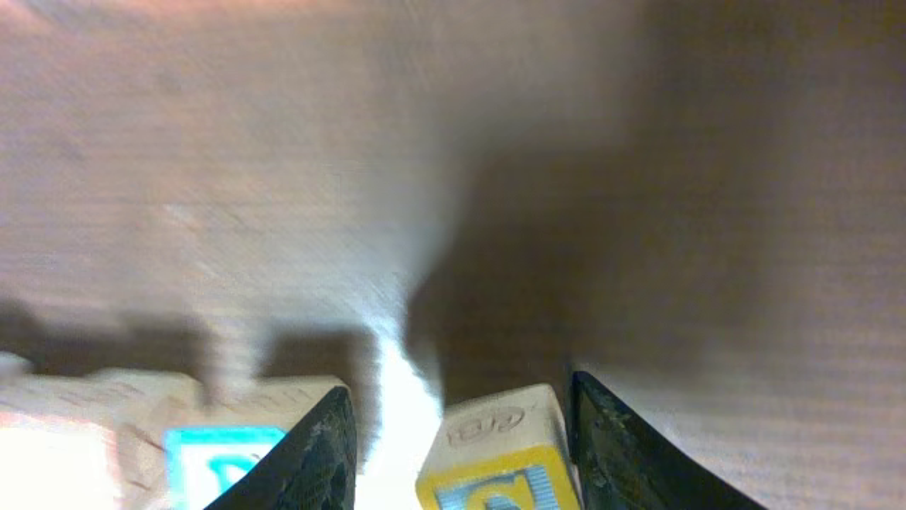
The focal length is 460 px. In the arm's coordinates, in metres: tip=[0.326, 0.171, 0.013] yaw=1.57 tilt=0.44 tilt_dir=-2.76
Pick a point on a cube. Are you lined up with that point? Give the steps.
Cube: at (496, 466)
Spot straight below the gripper: (458, 398)
Error right in the image ≈ 0.010 m
Error up in the image ≈ -0.004 m
Image right, in the arm's axes = (cos(yaw), sin(yaw)) = (cos(1.57), sin(1.57)) = (0.001, 1.000)
Image up, in the arm's axes = (-sin(yaw), cos(yaw)) = (-1.000, 0.001)
Move = error right · image right + error up · image up = 0.010 · (0.001, 1.000) + (-0.004) · (-1.000, 0.001) = (0.004, 0.010) m
Goal = tip + move = (0.326, 0.171) + (0.004, 0.010) = (0.330, 0.181) m
Length of the move = √(0.004² + 0.010²) = 0.011 m
Lined up (within 0.02 m)? 0.011 < 0.02, so yes
